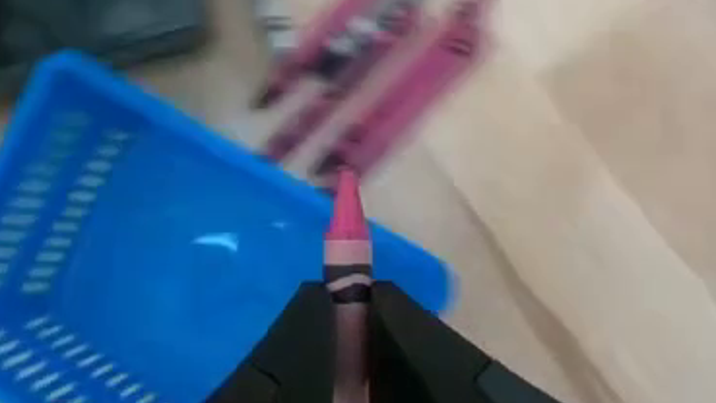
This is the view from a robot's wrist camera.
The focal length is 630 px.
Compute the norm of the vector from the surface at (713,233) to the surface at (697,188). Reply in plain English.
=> 1.5 cm
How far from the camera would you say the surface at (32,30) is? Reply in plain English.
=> 26.5 cm from the camera.
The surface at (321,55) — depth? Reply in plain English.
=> Roughly 23.9 cm from the viewpoint.
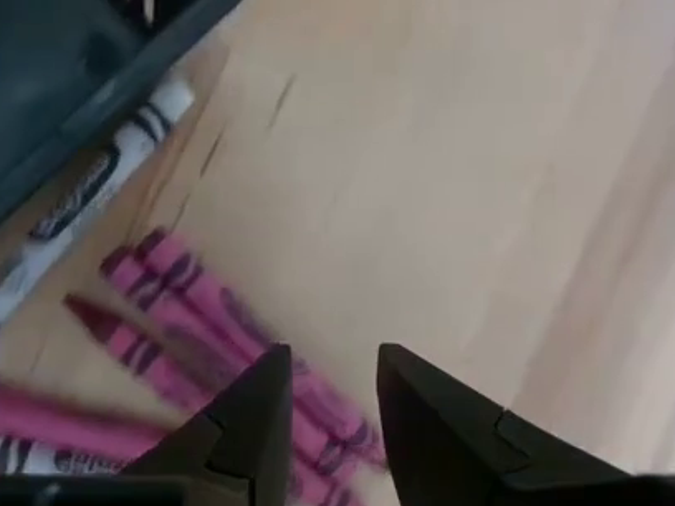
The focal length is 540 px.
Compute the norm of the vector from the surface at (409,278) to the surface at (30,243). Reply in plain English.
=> 9.4 cm
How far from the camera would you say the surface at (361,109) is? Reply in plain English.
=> 14.1 cm from the camera.
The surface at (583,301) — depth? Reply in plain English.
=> Roughly 15.7 cm from the viewpoint.
